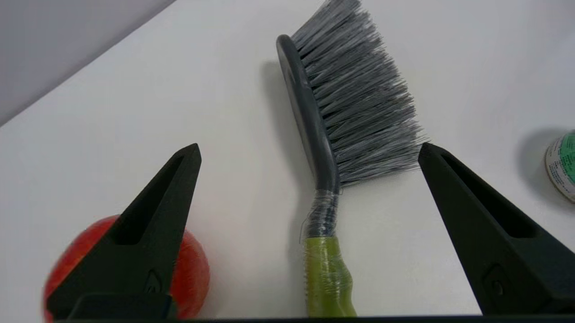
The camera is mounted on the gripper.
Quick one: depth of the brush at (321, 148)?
19 cm
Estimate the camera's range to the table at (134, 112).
26 cm
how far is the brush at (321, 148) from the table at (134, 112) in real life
18 cm
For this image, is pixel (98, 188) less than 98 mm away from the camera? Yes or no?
no
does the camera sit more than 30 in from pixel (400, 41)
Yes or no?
no
